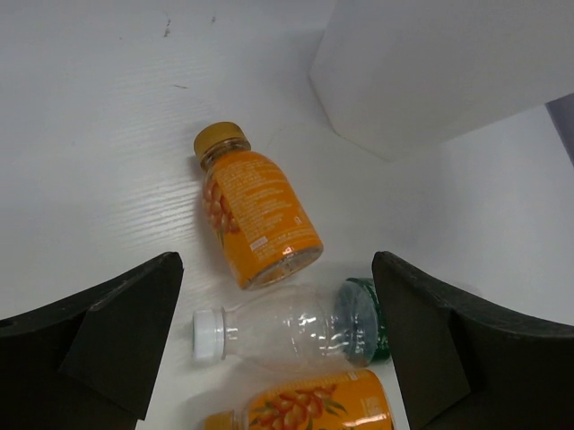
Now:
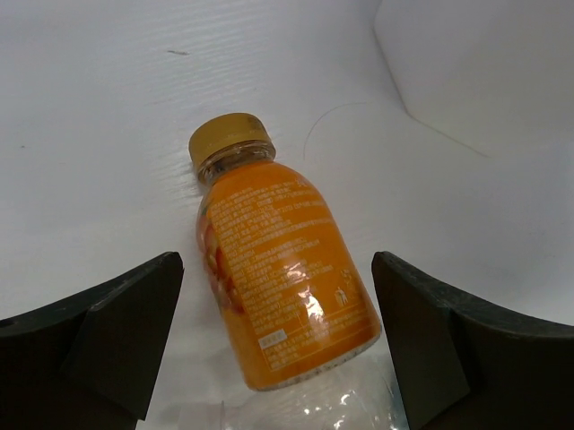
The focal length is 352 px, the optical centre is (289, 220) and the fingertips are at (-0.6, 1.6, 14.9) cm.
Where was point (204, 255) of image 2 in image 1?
[210, 204]
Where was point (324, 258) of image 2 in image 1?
[286, 199]
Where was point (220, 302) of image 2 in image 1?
[222, 232]
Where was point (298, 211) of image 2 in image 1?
[270, 173]
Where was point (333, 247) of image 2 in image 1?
[291, 195]
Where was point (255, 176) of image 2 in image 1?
[241, 156]
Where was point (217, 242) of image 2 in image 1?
[221, 192]
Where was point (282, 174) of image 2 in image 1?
[258, 155]
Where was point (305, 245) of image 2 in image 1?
[275, 191]
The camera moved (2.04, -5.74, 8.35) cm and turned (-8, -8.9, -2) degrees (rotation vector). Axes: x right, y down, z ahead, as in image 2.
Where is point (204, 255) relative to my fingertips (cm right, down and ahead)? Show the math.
Same point in image 1: (210, 204)
Lens distortion: small
With the camera's turn undone = (210, 204) rotated by (8, 8.9, 2) degrees = (267, 153)
Disparity in y = 153 - 255 = -102 px
Pixels from centre = 153 - 220 = -67 px
Depth = (focal length × move down - pixels from centre × move ahead) / disparity = (352 × (-5.74) - (-67) × 8.35) / (-102) = (-2020.48 - (-559.45)) / (-102) = -1461.03 / (-102) = 14.3 cm
Right of the camera = (x - centre x) × depth / focal length = (204 - 289) × 14.3 / 352 = -3.5 cm
Down from the camera = (y - centre y) × depth / focal length = (255 - 220) × 14.3 / 352 = 1.4 cm
From the fingertips = (right, down, depth) - fingertips = (-3.5, 1.4, 14.3) - (-0.6, 1.6, 14.9) = (-2.9, -0.2, -0.6) cm
Between the fingers? maybe
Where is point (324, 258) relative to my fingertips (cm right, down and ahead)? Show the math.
Same point in image 1: (286, 199)
Lens distortion: small
With the camera's turn undone = (286, 199) rotated by (8, 8.9, 2) degrees = (343, 149)
Disparity in y = 149 - 258 = -109 px
Pixels from centre = 149 - 220 = -71 px
Depth = (focal length × move down - pixels from centre × move ahead) / disparity = (352 × (-5.74) - (-71) × 8.35) / (-109) = (-2020.48 - (-592.85)) / (-109) = -1427.63 / (-109) = 13.1 cm
Right of the camera = (x - centre x) × depth / focal length = (324 - 289) × 13.1 / 352 = 1.3 cm
Down from the camera = (y - centre y) × depth / focal length = (258 - 220) × 13.1 / 352 = 1.4 cm
From the fingertips = (right, down, depth) - fingertips = (1.3, 1.4, 13.1) - (-0.6, 1.6, 14.9) = (1.9, -0.2, -1.8) cm
Between the fingers? maybe
